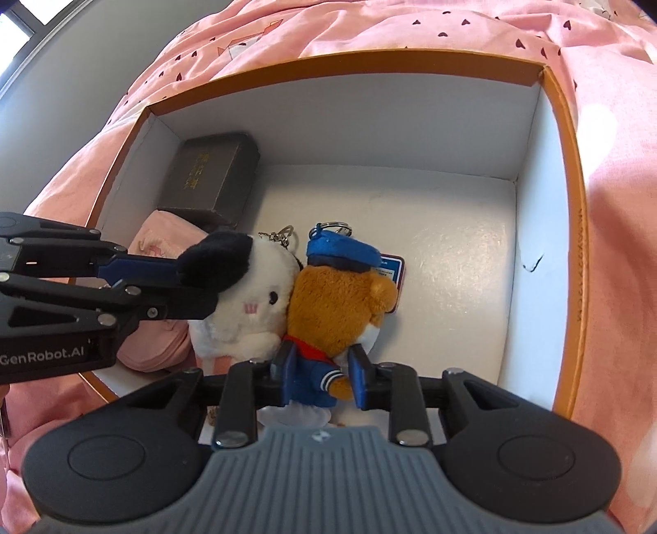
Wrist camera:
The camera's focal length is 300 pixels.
Operator: Given the brown bear toy at pixel (333,316) and point (400,251), return the one closer to the camera.
Robot: the brown bear toy at pixel (333,316)
Operator: How far into the scene is point (414,240), counting from the camera?
Robot: 20 centimetres
Operator: What distance is point (522,218) from the camera at?
Robot: 16 centimetres
Operator: Work out whether point (559,388) or point (497,360) is the more distant one.
Robot: point (497,360)
Operator: Depth to point (318,491), please.
Robot: 4 centimetres
